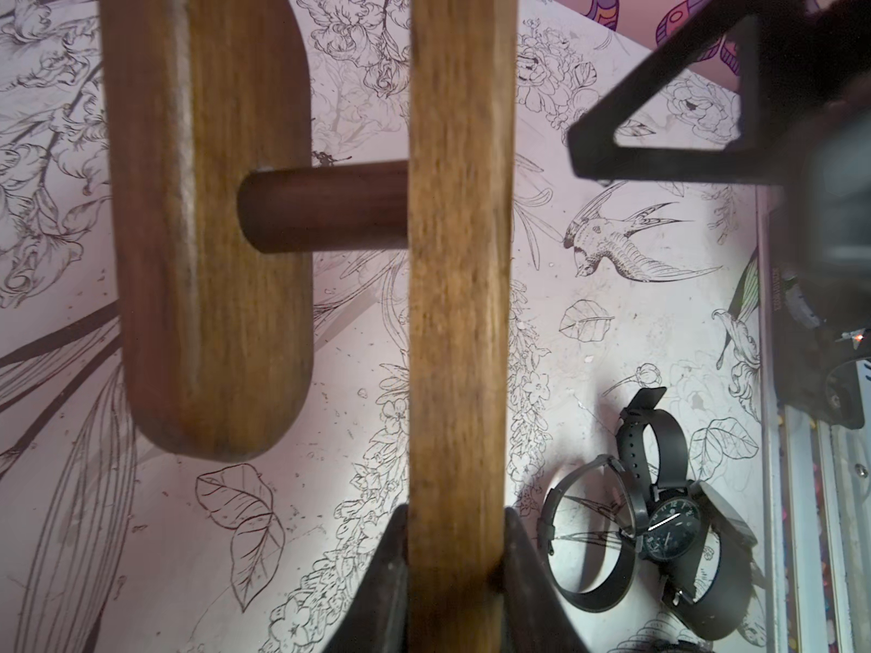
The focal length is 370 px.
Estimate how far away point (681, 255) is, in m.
0.332
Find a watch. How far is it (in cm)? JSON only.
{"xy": [676, 518], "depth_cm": 21.8}
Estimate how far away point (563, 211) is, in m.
0.321
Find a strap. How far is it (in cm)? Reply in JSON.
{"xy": [603, 597], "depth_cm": 20.4}
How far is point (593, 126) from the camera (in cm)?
11.7
